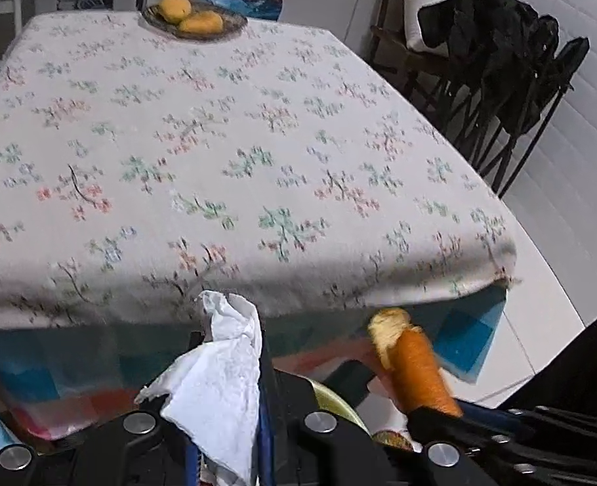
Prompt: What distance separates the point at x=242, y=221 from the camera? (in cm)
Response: 25.7 cm or so.

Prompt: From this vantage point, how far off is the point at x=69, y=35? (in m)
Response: 0.402 m from the camera.

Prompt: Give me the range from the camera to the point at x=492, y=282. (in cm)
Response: That's 35.2 cm.

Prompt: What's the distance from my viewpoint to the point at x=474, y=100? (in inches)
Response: Approximately 51.9 in.

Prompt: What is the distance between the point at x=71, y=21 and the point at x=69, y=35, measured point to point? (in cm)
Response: Looks like 6.1 cm.

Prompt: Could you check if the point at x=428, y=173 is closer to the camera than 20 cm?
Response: nope

